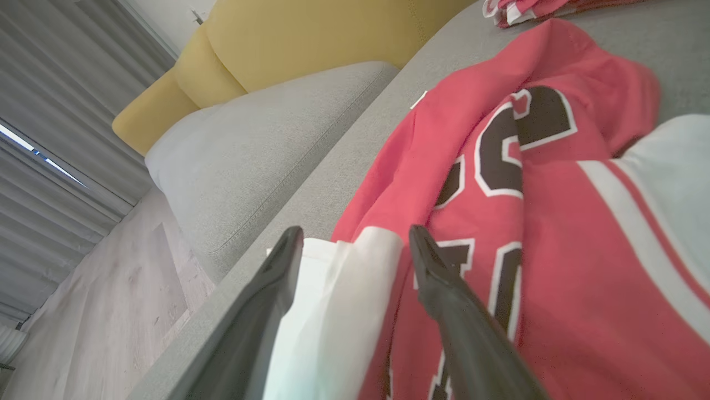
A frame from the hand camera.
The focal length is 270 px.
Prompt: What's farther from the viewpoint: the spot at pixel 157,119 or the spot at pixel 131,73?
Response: The spot at pixel 131,73.

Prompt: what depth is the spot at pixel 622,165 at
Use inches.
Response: 3.9 inches.

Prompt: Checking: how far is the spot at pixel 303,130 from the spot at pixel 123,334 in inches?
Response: 52.9 inches.

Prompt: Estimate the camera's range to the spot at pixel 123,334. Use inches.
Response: 45.9 inches.

